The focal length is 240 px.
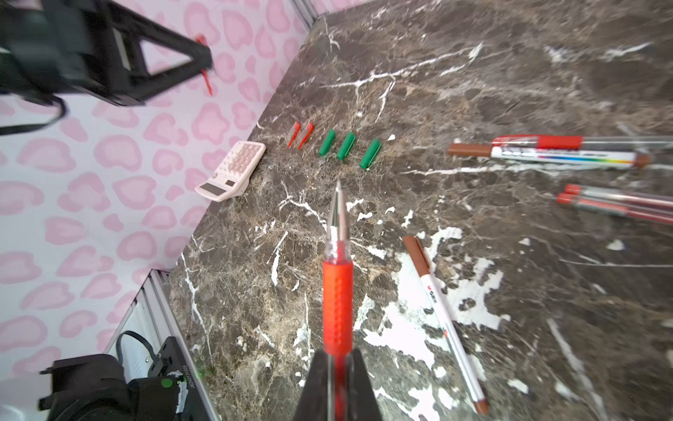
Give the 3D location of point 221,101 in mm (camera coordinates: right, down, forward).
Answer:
(-273, -248, 572)

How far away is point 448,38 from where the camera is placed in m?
0.336

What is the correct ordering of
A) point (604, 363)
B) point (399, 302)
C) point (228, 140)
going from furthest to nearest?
point (228, 140), point (399, 302), point (604, 363)

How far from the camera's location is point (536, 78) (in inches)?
9.82

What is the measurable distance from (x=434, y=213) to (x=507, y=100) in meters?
0.142

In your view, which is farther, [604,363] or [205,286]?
[205,286]

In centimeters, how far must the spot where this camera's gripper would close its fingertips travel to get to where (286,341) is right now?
23.3

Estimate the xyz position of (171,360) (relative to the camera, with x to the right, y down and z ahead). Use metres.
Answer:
(-0.267, 0.230, 0.386)

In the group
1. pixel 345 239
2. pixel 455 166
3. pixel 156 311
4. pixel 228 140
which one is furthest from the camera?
pixel 228 140

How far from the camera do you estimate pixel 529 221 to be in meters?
0.207

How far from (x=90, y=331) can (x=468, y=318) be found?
74.5 centimetres

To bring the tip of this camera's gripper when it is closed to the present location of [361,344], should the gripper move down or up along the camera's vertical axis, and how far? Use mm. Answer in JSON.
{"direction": "down", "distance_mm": 80}

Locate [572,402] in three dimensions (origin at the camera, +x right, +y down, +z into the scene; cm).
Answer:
(16.0, 12.1, 15.8)

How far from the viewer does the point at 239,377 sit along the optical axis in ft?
1.030

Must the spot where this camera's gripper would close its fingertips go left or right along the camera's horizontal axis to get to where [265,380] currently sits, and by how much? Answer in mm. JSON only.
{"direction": "left", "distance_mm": 83}

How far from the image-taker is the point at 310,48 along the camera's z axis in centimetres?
55.6

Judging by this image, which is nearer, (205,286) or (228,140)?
(205,286)

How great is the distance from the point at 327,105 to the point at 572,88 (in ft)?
1.071

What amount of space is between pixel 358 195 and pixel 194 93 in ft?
1.533

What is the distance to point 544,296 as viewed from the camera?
0.184 metres

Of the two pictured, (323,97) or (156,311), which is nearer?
(323,97)

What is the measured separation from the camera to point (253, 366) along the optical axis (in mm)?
309

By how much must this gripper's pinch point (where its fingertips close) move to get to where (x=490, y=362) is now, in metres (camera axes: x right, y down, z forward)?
(0.125, 0.062, 0.093)

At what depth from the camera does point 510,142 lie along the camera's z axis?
0.763 ft

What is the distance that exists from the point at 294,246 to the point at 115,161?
1.398 ft

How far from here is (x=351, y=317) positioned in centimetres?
8.7

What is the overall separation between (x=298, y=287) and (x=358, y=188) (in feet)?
0.489
